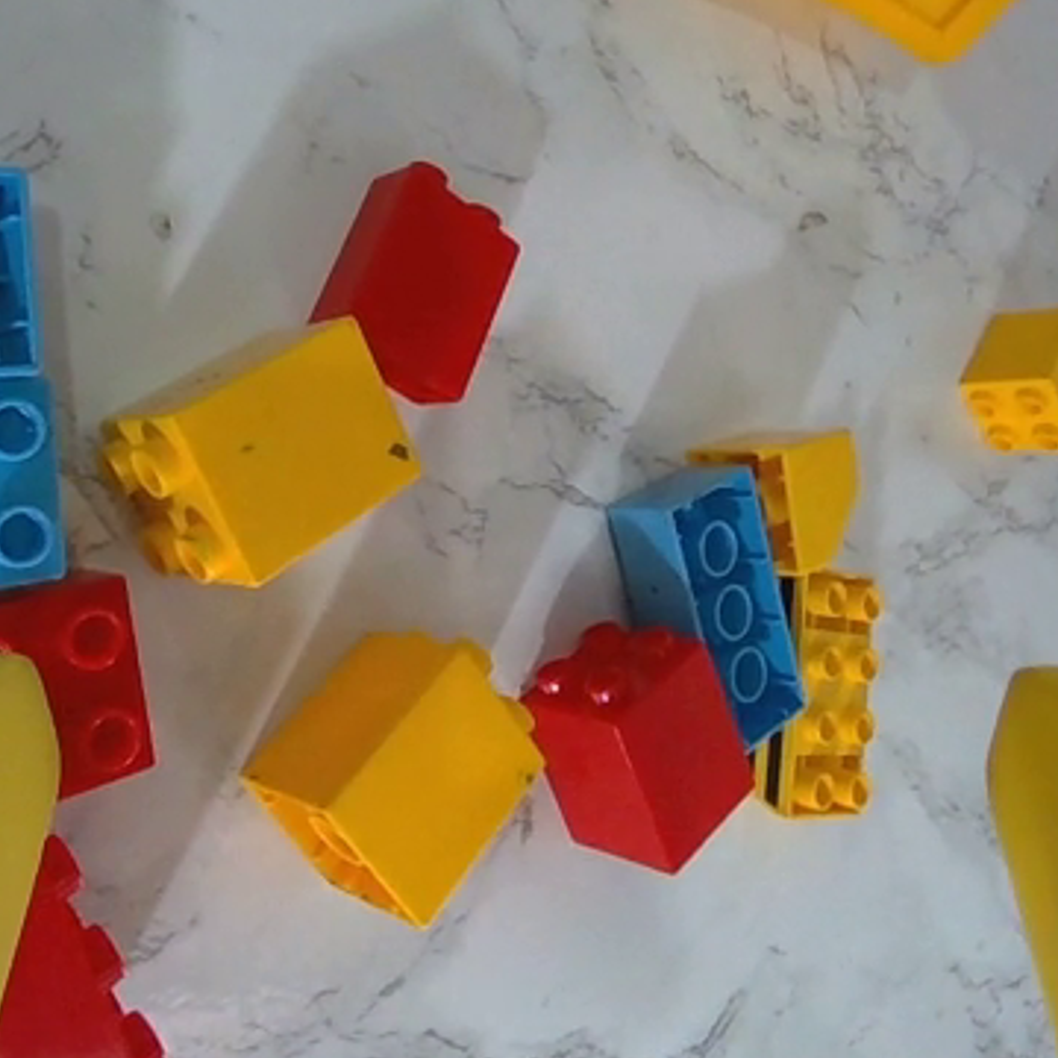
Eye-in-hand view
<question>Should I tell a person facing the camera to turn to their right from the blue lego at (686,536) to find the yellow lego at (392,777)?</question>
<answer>yes</answer>
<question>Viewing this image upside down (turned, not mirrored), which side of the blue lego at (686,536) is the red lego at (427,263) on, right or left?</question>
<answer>right</answer>
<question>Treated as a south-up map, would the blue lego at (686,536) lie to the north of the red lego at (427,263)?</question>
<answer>yes</answer>
